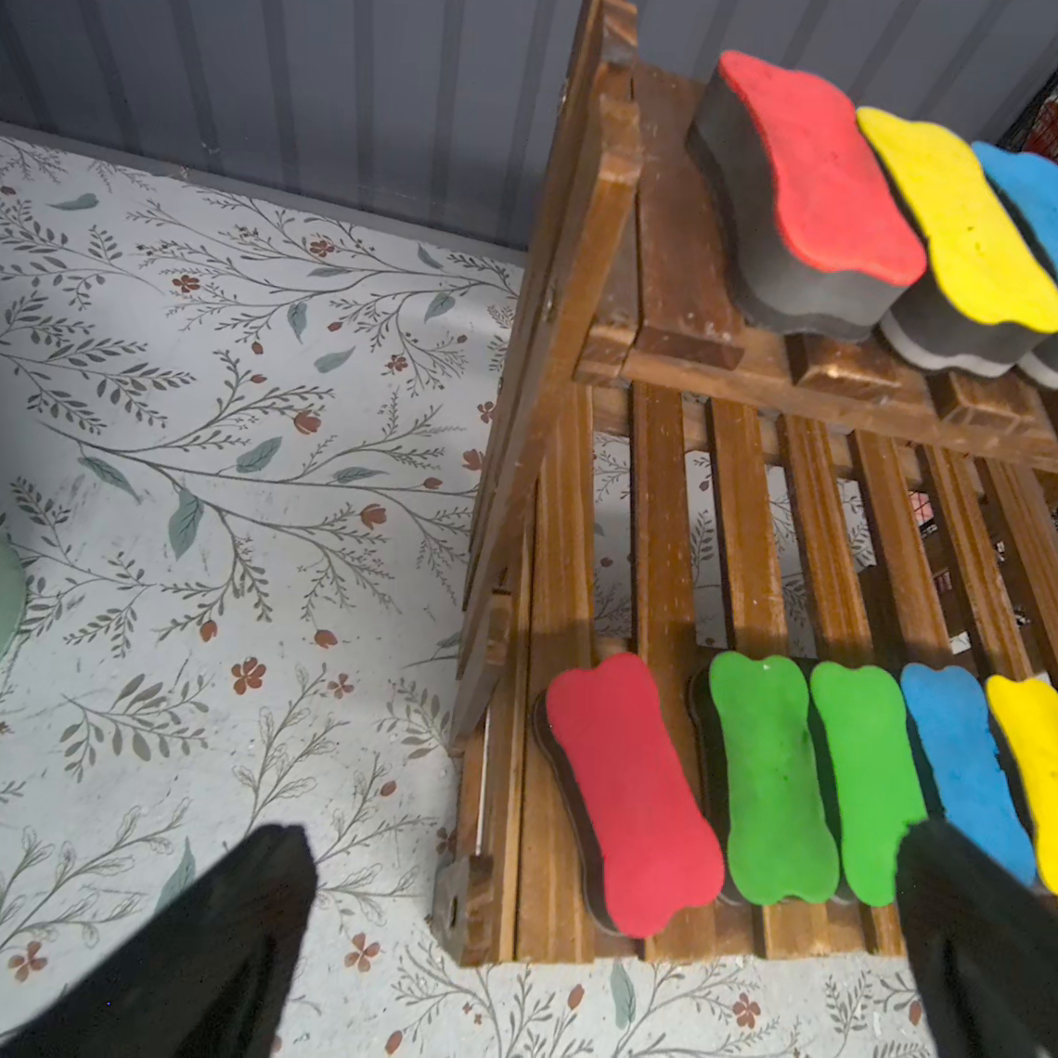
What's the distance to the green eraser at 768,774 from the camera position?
0.197 meters
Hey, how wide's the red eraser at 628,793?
0.035 meters
